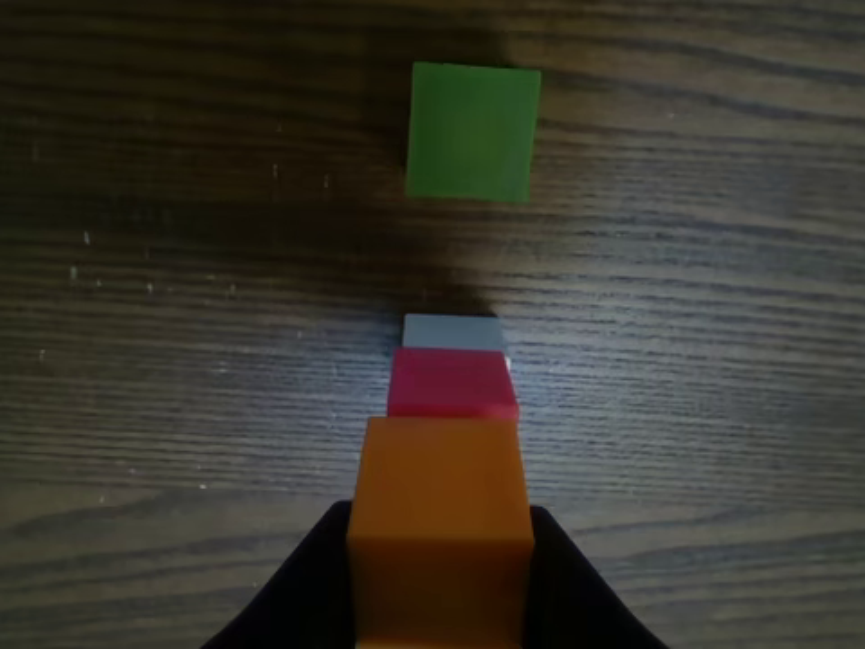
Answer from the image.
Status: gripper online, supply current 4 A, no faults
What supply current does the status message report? 4 A
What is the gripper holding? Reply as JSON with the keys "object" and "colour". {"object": "cube", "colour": "orange"}
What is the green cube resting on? A wood-grain surface
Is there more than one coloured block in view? Yes
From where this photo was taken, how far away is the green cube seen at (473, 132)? 0.123 m
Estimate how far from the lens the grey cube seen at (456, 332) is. 0.153 m
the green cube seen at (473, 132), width 0.026 m
